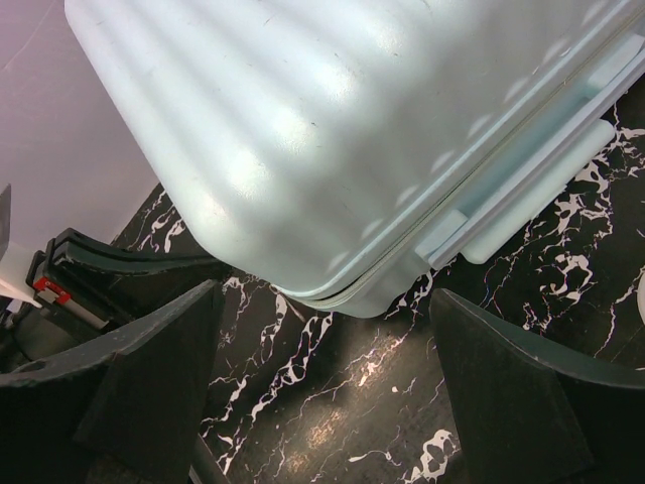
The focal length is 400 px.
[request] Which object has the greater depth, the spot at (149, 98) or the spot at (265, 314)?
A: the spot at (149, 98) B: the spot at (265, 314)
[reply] B: the spot at (265, 314)
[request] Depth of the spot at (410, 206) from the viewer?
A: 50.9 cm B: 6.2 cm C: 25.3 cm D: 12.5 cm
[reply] C: 25.3 cm
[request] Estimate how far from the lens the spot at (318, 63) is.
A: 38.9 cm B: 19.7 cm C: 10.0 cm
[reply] B: 19.7 cm
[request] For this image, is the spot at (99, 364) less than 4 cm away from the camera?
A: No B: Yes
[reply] A: No
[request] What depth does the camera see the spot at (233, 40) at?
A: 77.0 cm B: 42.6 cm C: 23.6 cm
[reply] C: 23.6 cm
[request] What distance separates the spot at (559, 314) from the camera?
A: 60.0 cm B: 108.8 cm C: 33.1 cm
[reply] C: 33.1 cm
